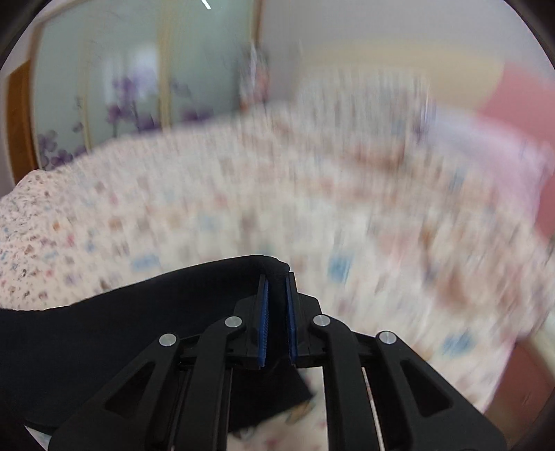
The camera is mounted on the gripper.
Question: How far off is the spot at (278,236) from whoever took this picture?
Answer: 33.4 centimeters.

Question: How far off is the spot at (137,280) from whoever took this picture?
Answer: 25.3 centimeters.

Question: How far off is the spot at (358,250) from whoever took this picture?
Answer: 30.3 centimeters.

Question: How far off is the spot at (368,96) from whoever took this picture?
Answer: 58.3 centimeters.

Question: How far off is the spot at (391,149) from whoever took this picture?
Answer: 49.9 centimeters.

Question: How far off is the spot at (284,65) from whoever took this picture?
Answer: 133.9 centimeters.

